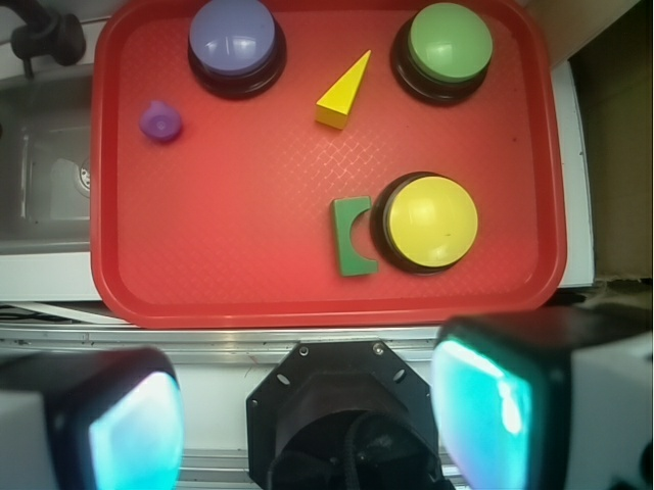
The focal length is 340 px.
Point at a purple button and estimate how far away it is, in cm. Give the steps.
Location: (236, 39)
Opposite edges: (189, 49), (284, 49)
Span in pixels = 284 - 189 = 95 px
Physical span ≈ 7.8 cm
Depth = focal length · physical span / span in pixels = 340 · 7.8 / 95 = 27.9 cm
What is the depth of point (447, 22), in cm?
26.2
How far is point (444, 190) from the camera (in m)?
0.259
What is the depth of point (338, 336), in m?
0.283
